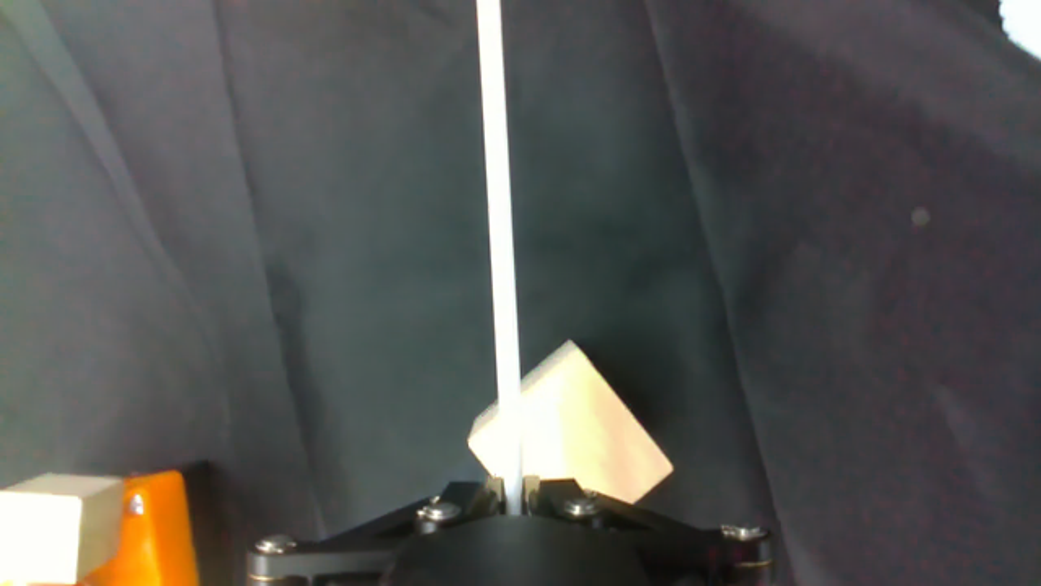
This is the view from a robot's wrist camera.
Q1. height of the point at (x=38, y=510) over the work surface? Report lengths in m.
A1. 0.091

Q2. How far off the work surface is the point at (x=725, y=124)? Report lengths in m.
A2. 0.000

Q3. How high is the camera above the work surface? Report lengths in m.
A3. 0.352

